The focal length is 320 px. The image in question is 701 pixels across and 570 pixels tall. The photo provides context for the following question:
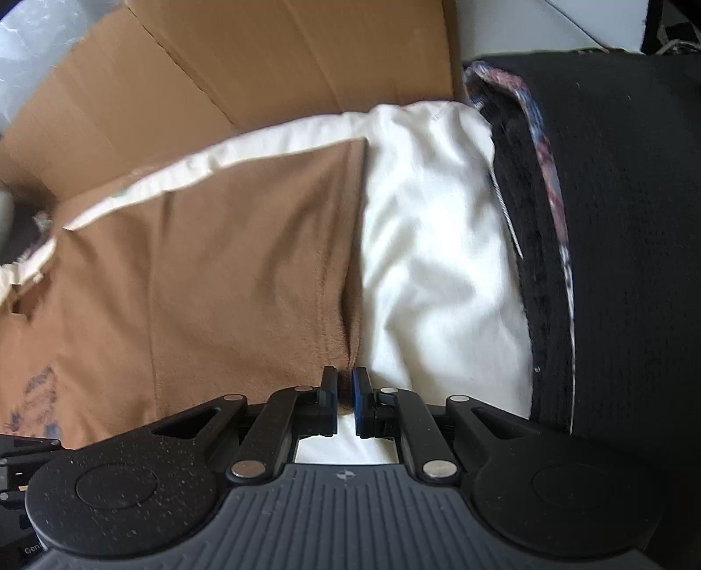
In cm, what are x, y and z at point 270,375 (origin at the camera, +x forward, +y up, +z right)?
(17.5, -4.6, -4.2)

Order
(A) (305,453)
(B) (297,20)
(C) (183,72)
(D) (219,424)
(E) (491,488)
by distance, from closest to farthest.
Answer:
(E) (491,488) → (D) (219,424) → (A) (305,453) → (B) (297,20) → (C) (183,72)

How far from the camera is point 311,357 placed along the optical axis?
174mm

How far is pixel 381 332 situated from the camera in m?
0.165

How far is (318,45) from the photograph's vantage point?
0.201 m

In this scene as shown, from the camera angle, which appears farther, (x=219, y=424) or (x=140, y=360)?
(x=140, y=360)

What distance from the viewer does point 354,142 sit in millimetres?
218

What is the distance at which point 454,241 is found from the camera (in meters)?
0.177

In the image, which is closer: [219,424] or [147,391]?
[219,424]

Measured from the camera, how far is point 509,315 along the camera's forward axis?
0.153 meters

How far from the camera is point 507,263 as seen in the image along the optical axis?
0.532 ft

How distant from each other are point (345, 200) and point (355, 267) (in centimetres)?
4.8

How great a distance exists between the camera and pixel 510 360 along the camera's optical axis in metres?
0.145

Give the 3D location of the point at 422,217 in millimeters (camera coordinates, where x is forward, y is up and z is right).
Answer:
(187, 46, 46)

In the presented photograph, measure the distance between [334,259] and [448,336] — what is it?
0.079 m

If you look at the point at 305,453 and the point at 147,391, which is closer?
the point at 305,453

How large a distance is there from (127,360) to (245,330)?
0.119 metres

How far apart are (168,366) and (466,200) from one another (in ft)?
0.731

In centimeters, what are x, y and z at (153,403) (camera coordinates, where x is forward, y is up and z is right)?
(19.2, -7.8, -13.6)

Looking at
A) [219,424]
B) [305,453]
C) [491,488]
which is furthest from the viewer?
[305,453]

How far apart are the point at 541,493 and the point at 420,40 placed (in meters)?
0.270

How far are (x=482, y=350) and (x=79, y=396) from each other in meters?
0.327

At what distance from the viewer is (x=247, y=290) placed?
0.201 m
